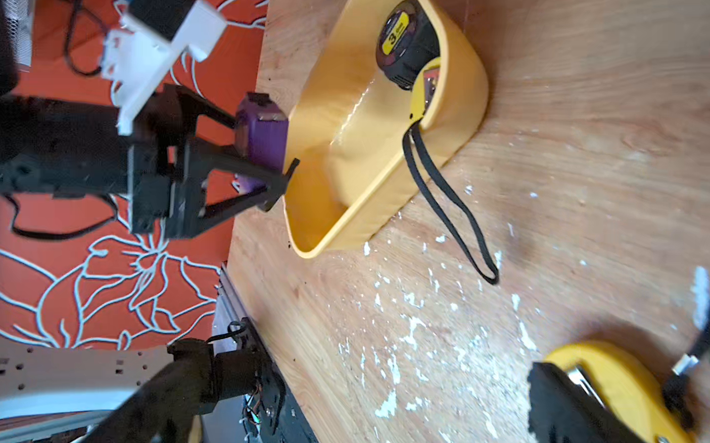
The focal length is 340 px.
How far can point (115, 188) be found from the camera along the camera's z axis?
9.24 inches

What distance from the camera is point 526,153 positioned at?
22.0 centimetres

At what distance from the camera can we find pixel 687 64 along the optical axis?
0.506 ft

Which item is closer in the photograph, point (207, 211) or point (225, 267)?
point (207, 211)

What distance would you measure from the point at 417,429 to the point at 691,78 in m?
0.285

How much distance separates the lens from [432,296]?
0.284 meters

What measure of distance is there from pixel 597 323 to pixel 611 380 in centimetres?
3.1

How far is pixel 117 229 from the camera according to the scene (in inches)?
27.45

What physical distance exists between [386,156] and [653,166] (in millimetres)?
214

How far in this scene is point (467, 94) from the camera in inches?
8.57

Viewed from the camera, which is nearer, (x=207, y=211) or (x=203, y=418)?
(x=207, y=211)

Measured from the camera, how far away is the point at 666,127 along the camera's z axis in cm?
16.1

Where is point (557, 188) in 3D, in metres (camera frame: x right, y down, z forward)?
(0.125, -0.020, 0.204)

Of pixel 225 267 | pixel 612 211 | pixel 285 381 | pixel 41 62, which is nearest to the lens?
pixel 612 211

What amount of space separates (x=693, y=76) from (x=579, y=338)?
0.452 feet

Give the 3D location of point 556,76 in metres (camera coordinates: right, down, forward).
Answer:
(0.129, -0.087, 0.205)

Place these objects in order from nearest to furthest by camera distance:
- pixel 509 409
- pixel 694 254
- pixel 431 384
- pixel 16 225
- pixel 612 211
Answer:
pixel 694 254 < pixel 612 211 < pixel 509 409 < pixel 431 384 < pixel 16 225

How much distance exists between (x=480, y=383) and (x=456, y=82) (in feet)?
0.633

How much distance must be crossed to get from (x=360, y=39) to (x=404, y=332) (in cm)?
26.1

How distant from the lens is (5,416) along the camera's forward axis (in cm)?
36.2

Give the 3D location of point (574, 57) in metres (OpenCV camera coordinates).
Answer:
(0.135, -0.094, 0.196)

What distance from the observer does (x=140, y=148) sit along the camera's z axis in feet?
0.697

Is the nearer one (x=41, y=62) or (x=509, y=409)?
(x=509, y=409)
